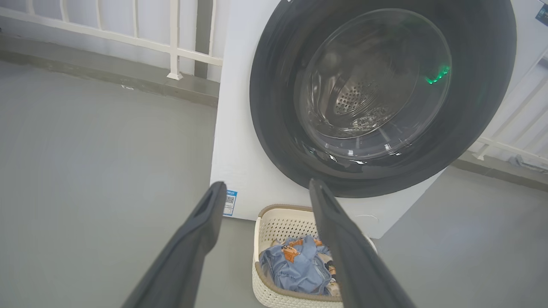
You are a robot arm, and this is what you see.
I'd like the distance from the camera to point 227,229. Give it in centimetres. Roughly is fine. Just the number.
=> 61
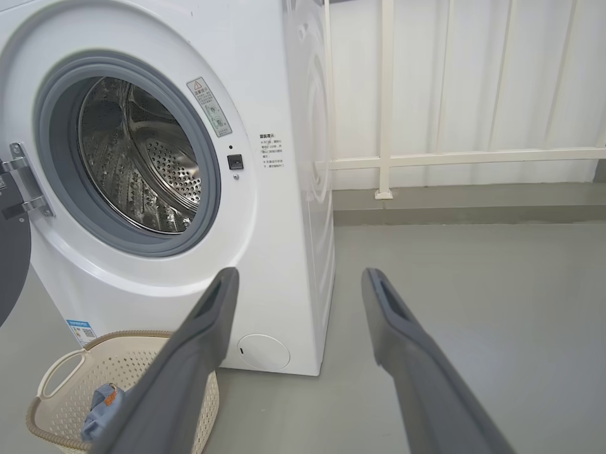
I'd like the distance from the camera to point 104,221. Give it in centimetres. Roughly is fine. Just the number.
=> 57
